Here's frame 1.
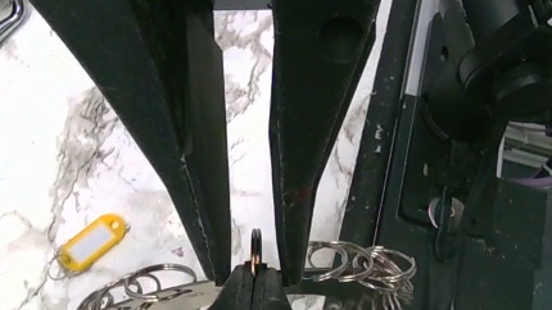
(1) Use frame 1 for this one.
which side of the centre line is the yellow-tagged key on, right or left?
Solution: left
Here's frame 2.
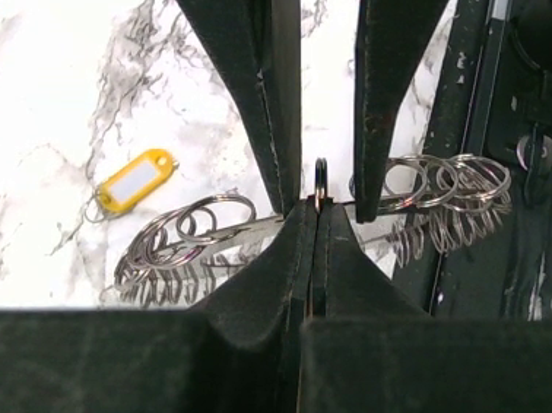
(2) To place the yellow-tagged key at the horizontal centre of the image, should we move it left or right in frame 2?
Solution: right
